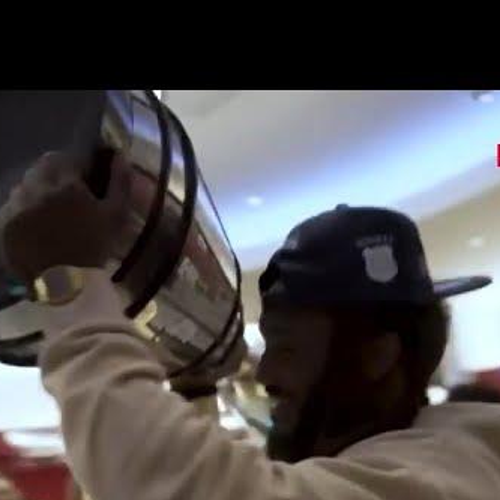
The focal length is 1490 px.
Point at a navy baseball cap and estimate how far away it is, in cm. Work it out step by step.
Location: (358, 263)
Endpoints: (271, 260), (490, 278)
Size in pixels = sqrt((490 - 271)^2 + (278 - 260)^2) = 220 px
Physical size ≈ 28.1 cm
Distance from the camera = focal length * physical size / size in pixels = 1490 * 28.1 / 220 = 190.3 cm
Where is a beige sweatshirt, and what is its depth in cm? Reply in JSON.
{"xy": [243, 479], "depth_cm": 167.3}
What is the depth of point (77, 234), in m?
1.677
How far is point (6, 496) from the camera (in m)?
2.459
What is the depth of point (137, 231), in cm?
179.4
